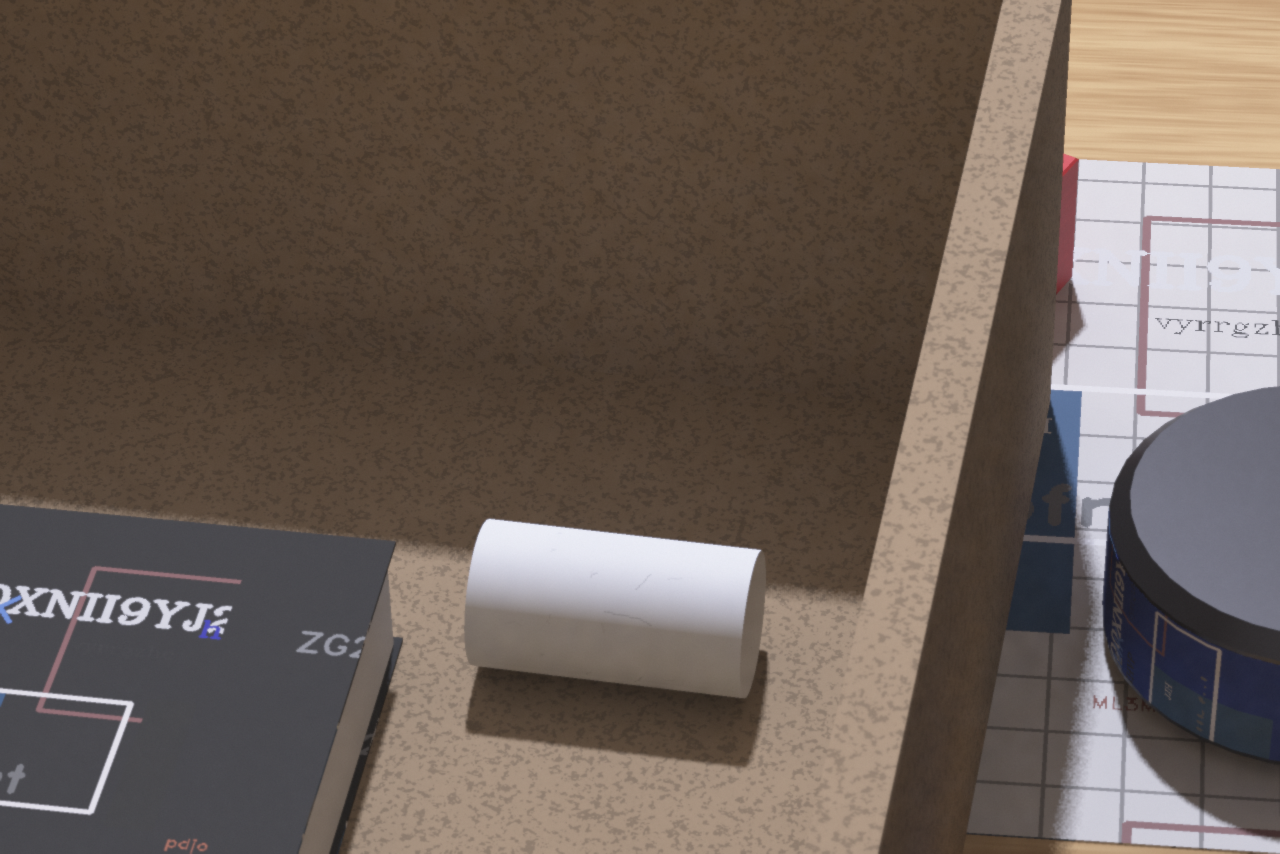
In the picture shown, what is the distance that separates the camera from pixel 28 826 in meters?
0.782

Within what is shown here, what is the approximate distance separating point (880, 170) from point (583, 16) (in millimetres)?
69

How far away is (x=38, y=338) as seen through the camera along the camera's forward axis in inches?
36.94

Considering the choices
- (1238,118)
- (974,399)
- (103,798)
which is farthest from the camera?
(1238,118)

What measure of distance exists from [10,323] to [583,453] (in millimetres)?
137

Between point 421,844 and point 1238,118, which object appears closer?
point 421,844

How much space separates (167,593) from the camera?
0.831 m

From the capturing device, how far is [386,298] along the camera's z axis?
36.36 inches

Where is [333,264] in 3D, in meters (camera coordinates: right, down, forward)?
(-0.067, -0.035, 0.920)

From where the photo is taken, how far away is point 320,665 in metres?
0.814

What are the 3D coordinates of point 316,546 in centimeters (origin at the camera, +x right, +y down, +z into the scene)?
(-6.4, 2.4, 84.1)

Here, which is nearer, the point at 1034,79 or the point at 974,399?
the point at 974,399

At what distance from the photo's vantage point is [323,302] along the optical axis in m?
0.928

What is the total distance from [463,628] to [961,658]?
137 millimetres

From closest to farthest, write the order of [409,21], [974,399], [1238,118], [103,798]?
[974,399], [103,798], [409,21], [1238,118]

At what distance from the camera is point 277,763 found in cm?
79.4

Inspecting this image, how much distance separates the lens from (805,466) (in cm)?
89.9

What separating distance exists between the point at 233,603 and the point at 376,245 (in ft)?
0.380

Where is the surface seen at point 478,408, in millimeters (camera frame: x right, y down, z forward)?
(-35, -4, 916)

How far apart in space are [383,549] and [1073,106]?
24.7cm

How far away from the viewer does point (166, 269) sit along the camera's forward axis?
36.64 inches

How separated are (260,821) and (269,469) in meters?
0.136
